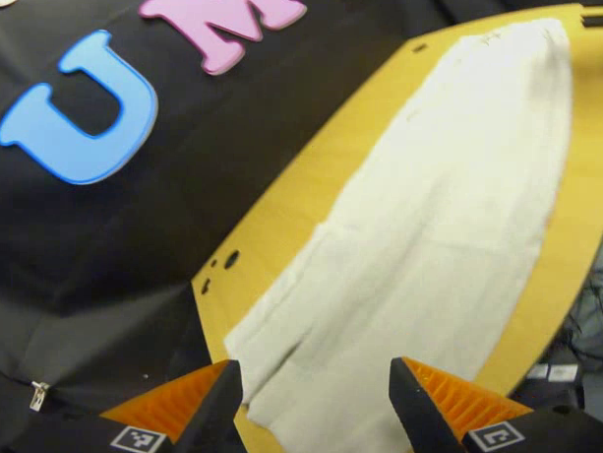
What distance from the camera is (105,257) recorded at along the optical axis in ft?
1.808

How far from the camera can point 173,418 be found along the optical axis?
0.266 feet

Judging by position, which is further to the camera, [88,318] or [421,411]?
[88,318]

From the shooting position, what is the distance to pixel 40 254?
0.467m

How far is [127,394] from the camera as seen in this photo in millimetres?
555

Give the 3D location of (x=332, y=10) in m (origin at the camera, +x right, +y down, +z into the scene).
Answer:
(0.073, -0.612, 0.610)

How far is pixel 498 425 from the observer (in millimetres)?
62

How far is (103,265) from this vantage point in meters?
0.552

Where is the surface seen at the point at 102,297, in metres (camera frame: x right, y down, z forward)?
(-0.427, 0.174, 0.564)

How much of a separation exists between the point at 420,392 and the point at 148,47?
2.238 feet

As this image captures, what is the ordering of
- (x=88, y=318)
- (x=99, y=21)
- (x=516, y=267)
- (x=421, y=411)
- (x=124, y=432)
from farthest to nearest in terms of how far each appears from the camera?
(x=88, y=318)
(x=99, y=21)
(x=516, y=267)
(x=421, y=411)
(x=124, y=432)

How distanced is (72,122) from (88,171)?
0.112 metres

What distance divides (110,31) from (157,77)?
162mm

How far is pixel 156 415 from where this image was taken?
8.1cm

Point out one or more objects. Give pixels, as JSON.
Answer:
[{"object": "wooden table", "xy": [592, 187]}, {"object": "white trousers", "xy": [430, 246]}]

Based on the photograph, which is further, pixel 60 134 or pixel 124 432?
pixel 60 134

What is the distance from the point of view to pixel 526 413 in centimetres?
6.3

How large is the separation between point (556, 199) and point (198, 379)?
30.4 cm
